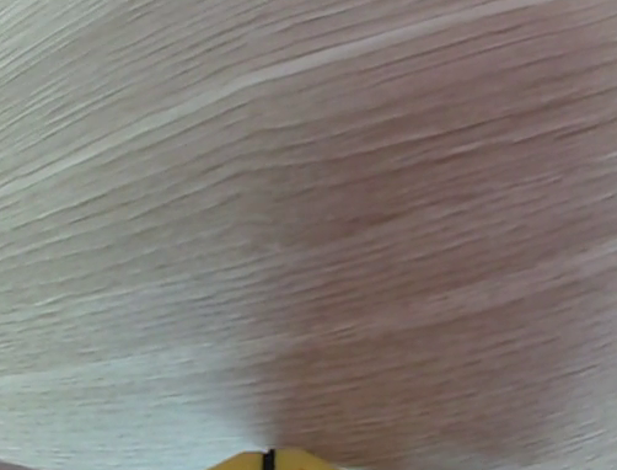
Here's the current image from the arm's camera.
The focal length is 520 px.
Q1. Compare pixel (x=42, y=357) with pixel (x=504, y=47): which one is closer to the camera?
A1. pixel (x=504, y=47)

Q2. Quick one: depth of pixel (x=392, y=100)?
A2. approximately 0.083 meters

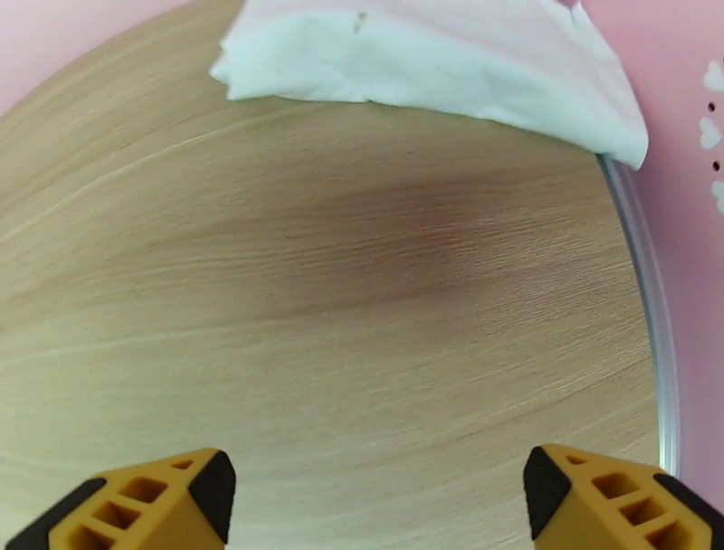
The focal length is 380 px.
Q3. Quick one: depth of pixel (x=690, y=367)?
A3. approximately 0.225 meters

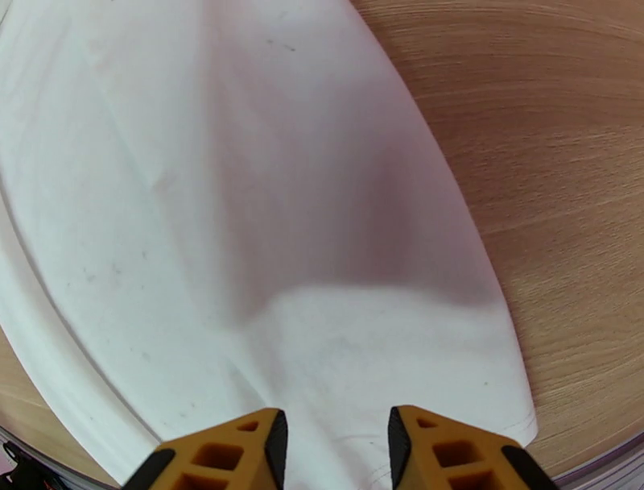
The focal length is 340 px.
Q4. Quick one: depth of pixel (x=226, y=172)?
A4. approximately 0.123 meters

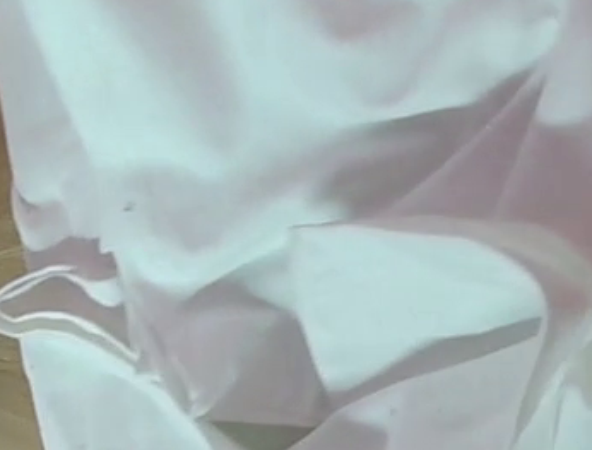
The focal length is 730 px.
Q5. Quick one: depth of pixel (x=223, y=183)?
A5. approximately 0.231 meters

